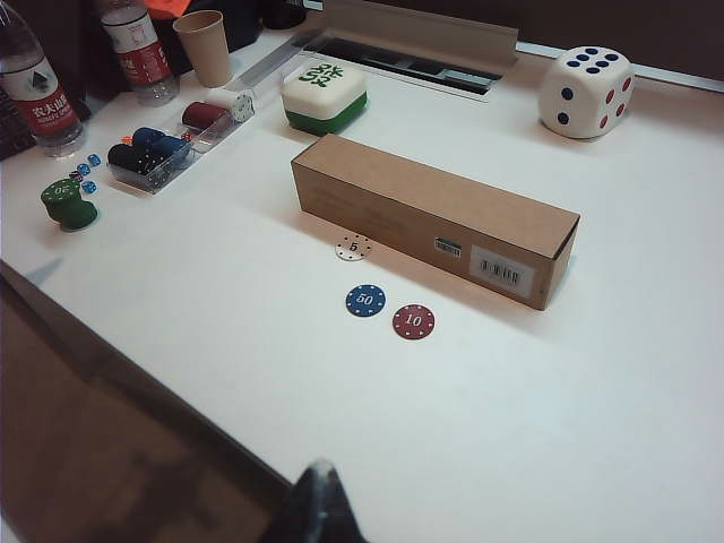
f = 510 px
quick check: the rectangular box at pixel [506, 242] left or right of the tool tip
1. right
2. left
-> 1
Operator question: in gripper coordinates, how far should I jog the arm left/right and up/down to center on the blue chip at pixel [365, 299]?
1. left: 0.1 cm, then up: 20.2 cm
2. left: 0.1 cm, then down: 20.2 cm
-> 2
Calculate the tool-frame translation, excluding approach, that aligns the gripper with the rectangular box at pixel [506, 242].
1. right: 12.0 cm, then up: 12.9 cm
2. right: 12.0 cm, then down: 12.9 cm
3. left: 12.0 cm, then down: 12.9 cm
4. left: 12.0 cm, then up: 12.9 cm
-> 2
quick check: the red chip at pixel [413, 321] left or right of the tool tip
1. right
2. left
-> 1
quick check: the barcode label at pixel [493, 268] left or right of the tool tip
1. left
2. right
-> 2
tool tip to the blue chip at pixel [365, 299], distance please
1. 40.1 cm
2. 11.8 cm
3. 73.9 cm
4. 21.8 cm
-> 1
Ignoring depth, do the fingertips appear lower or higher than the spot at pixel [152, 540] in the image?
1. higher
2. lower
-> 1
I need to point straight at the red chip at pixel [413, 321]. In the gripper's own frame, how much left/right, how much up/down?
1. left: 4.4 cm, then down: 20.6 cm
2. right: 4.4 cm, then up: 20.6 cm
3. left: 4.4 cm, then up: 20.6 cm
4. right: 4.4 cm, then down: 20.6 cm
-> 4
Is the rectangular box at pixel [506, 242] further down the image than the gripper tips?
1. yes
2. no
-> 2
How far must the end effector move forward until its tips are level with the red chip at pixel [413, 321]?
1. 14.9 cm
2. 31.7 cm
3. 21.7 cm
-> 2
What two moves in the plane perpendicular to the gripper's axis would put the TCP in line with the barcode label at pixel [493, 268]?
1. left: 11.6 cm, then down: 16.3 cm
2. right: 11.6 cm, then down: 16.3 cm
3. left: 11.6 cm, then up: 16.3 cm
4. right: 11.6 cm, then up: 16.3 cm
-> 2
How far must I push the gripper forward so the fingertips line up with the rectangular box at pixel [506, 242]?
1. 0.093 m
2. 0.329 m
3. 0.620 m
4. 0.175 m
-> 2
